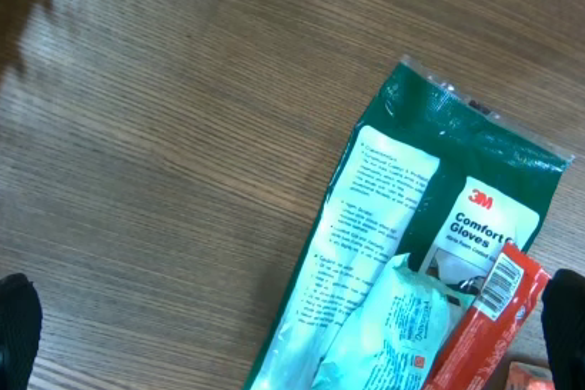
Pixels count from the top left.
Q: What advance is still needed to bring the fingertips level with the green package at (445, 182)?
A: ~16 centimeters
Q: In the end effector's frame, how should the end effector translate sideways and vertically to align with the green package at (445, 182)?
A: right 8 centimeters / down 7 centimeters
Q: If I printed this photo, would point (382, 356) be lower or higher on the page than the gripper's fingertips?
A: lower
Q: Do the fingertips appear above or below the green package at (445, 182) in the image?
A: below
